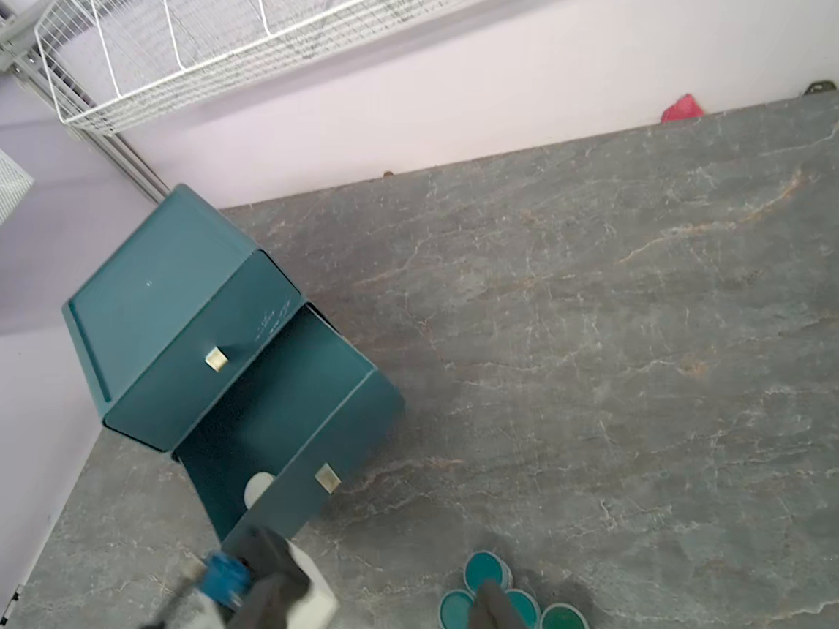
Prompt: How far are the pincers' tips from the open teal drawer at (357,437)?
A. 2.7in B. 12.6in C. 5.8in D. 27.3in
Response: B

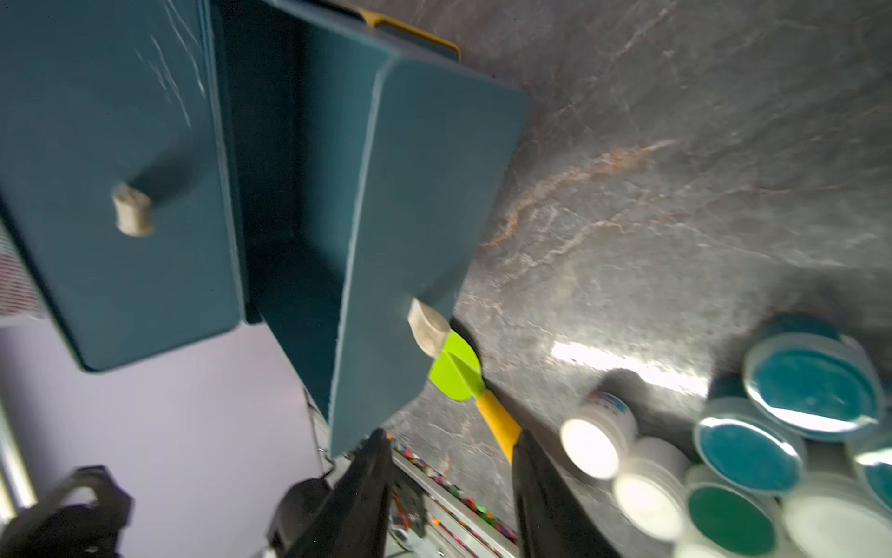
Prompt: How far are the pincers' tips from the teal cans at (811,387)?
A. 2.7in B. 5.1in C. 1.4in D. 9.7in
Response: B

